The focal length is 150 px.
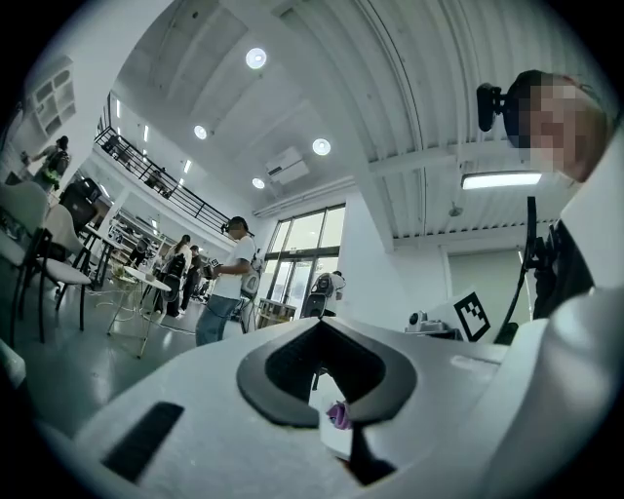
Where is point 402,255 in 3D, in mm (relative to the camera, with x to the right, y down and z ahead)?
(1745, 197, 2824)

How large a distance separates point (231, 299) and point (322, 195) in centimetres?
459.7

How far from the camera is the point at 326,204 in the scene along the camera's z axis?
5.159 meters

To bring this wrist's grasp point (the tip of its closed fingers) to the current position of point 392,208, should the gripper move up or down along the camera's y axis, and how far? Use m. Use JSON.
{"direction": "up", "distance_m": 0.683}

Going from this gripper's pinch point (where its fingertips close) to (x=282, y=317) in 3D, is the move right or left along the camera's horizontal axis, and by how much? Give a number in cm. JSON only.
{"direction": "left", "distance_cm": 70.6}

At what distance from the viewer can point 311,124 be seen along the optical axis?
3.641 meters

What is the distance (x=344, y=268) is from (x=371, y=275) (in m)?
0.673

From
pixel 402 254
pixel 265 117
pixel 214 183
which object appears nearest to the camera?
pixel 402 254

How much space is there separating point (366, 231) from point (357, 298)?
1.655m

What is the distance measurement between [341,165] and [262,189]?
370.7 cm

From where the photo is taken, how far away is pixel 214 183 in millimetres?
5351

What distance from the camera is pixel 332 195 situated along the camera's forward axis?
4.842m

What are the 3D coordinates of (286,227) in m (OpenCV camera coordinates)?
(-1.384, -0.805, 6.070)

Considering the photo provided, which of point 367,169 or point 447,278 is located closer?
point 367,169

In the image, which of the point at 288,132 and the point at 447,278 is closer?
the point at 447,278

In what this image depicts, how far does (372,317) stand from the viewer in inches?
101.22

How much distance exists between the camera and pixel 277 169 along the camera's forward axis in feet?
13.983

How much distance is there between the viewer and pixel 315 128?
3707mm

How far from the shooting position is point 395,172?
1.462m

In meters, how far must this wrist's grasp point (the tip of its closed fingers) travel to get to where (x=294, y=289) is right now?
4.435

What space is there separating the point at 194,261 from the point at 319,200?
4.212 metres

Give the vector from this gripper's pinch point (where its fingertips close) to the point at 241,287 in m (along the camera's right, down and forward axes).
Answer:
(-0.733, 0.336, 1.136)

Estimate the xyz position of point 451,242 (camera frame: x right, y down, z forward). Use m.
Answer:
(2.640, -0.085, 2.313)

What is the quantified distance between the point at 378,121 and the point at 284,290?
4588 millimetres

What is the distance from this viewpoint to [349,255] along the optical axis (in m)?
3.493

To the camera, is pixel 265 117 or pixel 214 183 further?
pixel 214 183

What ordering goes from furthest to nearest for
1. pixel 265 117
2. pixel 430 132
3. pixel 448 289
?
pixel 265 117
pixel 448 289
pixel 430 132
